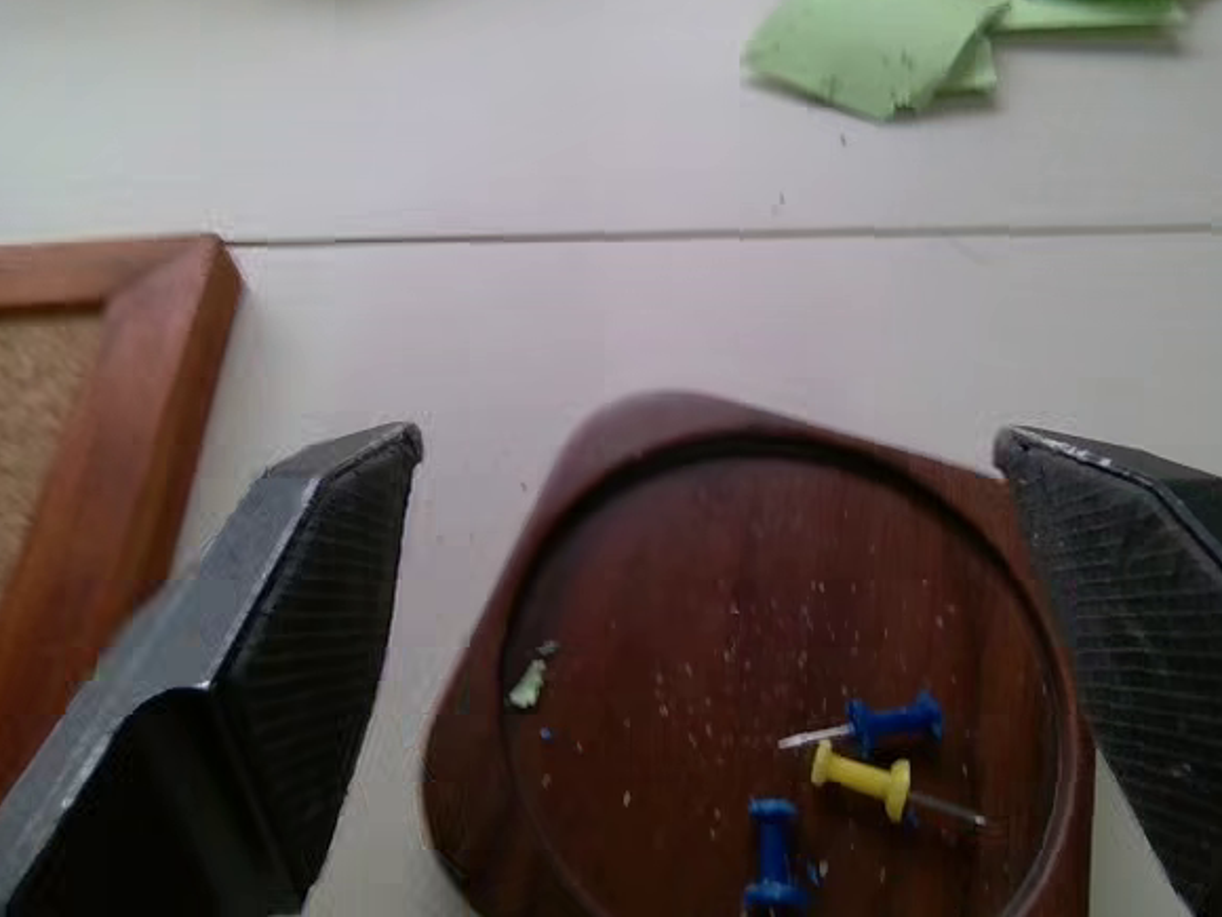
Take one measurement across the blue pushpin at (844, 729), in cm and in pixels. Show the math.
Real size ≈ 2.4 cm
Edges: (790, 736), (943, 718)
Size in pixels = √((943 − 790)² + (736 − 718)²) = 154 px
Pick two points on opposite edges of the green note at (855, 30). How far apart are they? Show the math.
Real size ≈ 5.4 cm
Edges: (780, 6), (970, 68)
Size in pixels = √((970 − 780)² + (68 − 6)²) = 200 px
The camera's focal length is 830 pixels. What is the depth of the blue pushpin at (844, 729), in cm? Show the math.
Distance from the camera = focal length × real size ÷ size in pixels = 830 × 2.4 ÷ 154 = 12.9 cm
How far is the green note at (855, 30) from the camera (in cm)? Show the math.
Distance from the camera = focal length × real size ÷ size in pixels = 830 × 5.4 ÷ 200 = 22.4 cm
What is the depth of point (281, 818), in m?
0.064
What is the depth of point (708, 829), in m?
0.121
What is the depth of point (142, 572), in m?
0.140
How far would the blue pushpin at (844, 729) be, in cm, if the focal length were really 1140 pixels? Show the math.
Distance from the camera = focal length × real size ÷ size in pixels = 1140 × 2.4 ÷ 154 = 17.8 cm
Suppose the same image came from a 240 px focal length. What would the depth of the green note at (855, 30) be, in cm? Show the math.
Distance from the camera = focal length × real size ÷ size in pixels = 240 × 5.4 ÷ 200 = 6.5 cm
